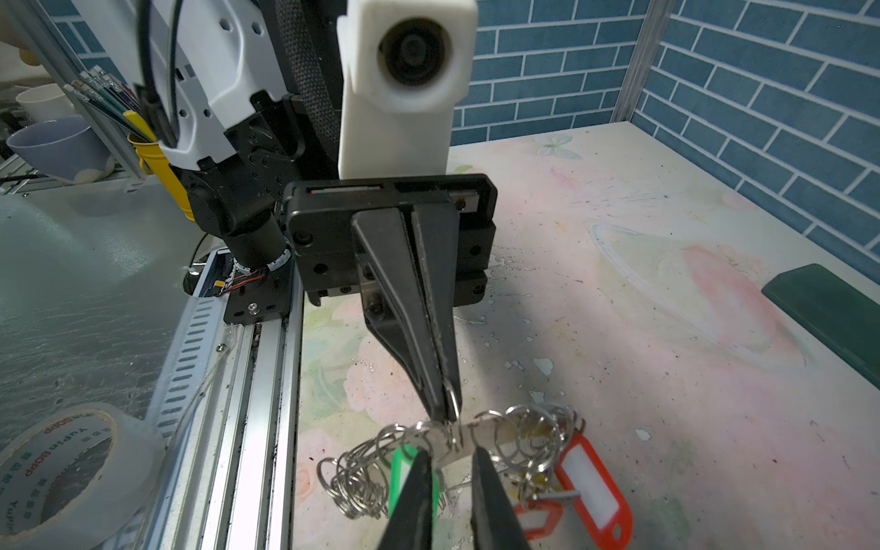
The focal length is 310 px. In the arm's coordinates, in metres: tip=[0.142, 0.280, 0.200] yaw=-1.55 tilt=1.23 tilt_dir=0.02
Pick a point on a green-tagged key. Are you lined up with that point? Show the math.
Green-tagged key: pixel (401, 459)
Where the gripper would land, going straight down: (445, 547)
Gap right in the picture ≈ -0.015 m
Gap up in the picture ≈ 0.005 m
Picture right, in the arm's axes = (cos(yaw), sin(yaw)) = (cos(-1.55), sin(-1.55)) = (0.021, -1.000)
Picture up, in the arm's axes = (-sin(yaw), cos(yaw)) = (1.000, 0.021)
Move = gap right × picture right + gap up × picture up = -0.015 × (0.021, -1.000) + 0.005 × (1.000, 0.021) = (0.005, 0.015) m
New position = tip + move = (0.142, 0.280) + (0.005, 0.015) = (0.147, 0.295) m
Length of the move = √(0.005² + 0.015²) = 0.016 m
Lined up (within 0.02 m)? 0.016 < 0.02, so yes
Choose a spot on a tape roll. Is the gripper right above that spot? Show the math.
Tape roll: pixel (135, 448)
Where the gripper would land, going straight down: (445, 547)
Gap right in the picture ≈ -0.247 m
Gap up in the picture ≈ 0.058 m
Picture right, in the arm's axes = (cos(yaw), sin(yaw)) = (cos(-1.55), sin(-1.55)) = (0.021, -1.000)
Picture up, in the arm's axes = (-sin(yaw), cos(yaw)) = (1.000, 0.021)
Move = gap right × picture right + gap up × picture up = -0.247 × (0.021, -1.000) + 0.058 × (1.000, 0.021) = (0.053, 0.248) m
New position = tip + move = (0.142, 0.280) + (0.053, 0.248) = (0.195, 0.528) m
Length of the move = √(0.053² + 0.248²) = 0.254 m
Lined up (within 0.02 m)? 0.254 ≥ 0.02, so no
